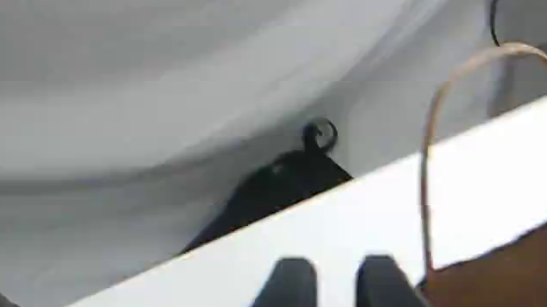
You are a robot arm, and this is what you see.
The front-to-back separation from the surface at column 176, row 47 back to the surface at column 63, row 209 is 254 millimeters.
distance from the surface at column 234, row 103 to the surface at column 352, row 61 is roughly 181 millimeters
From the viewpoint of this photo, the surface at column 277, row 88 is 1121 millimeters away.
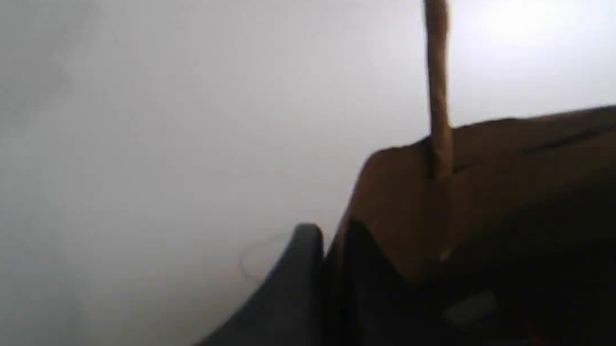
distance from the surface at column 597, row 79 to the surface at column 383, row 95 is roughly 213 millimeters
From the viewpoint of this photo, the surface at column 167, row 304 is 275 millimeters away.
